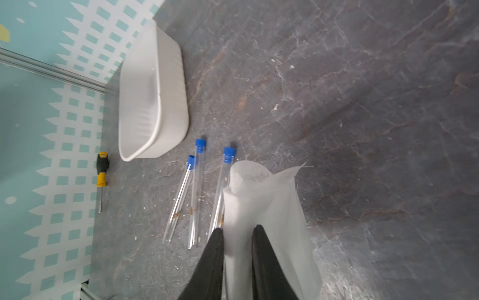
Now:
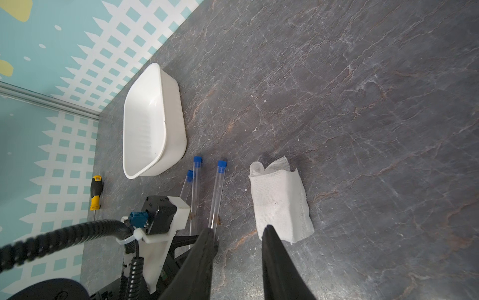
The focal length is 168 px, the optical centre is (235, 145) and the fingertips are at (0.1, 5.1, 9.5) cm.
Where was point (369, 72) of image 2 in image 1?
out of view
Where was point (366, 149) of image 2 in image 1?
[471, 148]
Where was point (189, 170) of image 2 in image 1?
[191, 155]
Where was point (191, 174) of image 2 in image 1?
[192, 160]
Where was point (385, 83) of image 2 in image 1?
out of view
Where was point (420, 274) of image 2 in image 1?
out of view
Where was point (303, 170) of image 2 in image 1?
[346, 171]
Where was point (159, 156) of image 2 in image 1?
[153, 137]
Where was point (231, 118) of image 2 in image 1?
[244, 92]
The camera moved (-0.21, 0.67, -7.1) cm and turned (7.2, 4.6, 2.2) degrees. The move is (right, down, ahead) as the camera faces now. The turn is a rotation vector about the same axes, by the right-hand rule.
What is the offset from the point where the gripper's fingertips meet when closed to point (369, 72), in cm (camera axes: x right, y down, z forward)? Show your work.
Match in image 1: out of view, so can't triangulate
Depth ≈ 21.0 cm
Right of the camera ≈ 16.8 cm
Down from the camera ≈ -8.5 cm
From the fingertips = (right, down, depth) - fingertips = (16.8, -8.5, 21.0) - (0.1, 5.1, 9.5) = (16.7, -13.6, 11.5) cm
Between the fingers? no
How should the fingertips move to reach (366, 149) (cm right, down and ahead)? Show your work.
Match in image 1: (471, 148)
Lens distortion: small
Without the rotation = (471, 148) rotated by (-7.2, -4.6, -2.2) degrees = (437, 160)
Shift in x = 437 - 366 = 71 px
Pixels from centre = 437 - 235 = 202 px
Depth = (focal length × move right - pixels from centre × move ahead) / shift = (168 × (-0.21) - 202 × (-7.1)) / 71 = (-35.28 - (-1434.2)) / 71 = 1398.92 / 71 = 19.7 cm
Right of the camera = (x - centre x) × depth / focal length = (366 - 235) × 19.7 / 168 = 15.4 cm
Down from the camera = (y - centre y) × depth / focal length = (149 - 145) × 19.7 / 168 = 0.5 cm
From the fingertips = (right, down, depth) - fingertips = (15.4, 0.5, 19.7) - (0.1, 5.1, 9.5) = (15.3, -4.6, 10.2) cm
Between the fingers? no
